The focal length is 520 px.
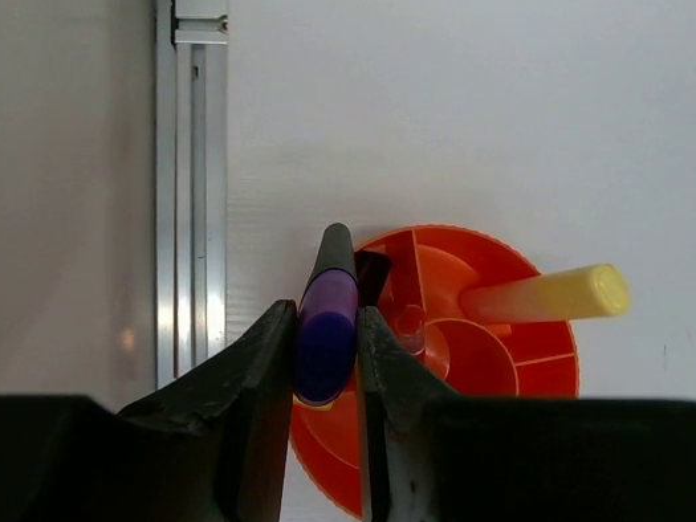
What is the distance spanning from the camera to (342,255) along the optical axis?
6.61 inches

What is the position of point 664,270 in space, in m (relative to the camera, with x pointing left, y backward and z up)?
(-0.225, -0.368, -0.007)

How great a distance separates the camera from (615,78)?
0.369m

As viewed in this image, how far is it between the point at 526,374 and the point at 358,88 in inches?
8.24

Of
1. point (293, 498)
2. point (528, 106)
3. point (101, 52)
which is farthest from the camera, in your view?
point (528, 106)

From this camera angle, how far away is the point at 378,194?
13.63 inches

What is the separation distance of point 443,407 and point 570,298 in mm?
211

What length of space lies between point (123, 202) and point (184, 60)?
0.107 m

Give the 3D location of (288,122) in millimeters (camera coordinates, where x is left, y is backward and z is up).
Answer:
(39, -341, 91)

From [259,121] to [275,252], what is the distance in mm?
87

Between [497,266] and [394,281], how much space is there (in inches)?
2.46

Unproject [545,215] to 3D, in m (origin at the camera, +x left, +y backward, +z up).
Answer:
(-0.136, -0.359, 0.032)

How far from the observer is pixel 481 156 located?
356 millimetres

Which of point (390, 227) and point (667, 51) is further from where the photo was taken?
point (667, 51)

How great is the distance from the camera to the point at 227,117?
1.107 feet

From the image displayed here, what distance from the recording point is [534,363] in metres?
0.280

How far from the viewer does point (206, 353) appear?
1.146 ft

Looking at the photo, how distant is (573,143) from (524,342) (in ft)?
0.529

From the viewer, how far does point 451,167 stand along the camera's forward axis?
353 mm

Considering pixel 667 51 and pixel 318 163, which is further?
pixel 667 51

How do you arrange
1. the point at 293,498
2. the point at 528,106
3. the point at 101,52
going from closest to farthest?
the point at 293,498, the point at 101,52, the point at 528,106

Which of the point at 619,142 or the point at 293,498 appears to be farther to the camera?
the point at 619,142

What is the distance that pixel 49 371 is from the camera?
319 millimetres
